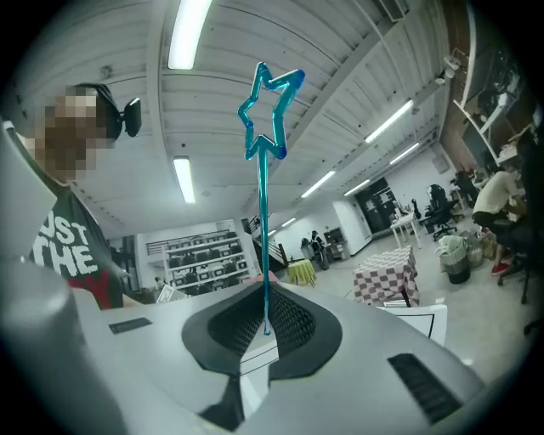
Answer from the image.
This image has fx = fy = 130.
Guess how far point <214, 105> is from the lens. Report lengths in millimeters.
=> 1184 mm
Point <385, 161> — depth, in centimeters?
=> 379.7 cm
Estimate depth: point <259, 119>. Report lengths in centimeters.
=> 157.1 cm
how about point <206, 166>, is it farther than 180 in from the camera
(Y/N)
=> N
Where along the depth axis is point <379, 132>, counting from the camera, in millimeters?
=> 1744 mm
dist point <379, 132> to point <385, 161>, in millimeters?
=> 3199 mm
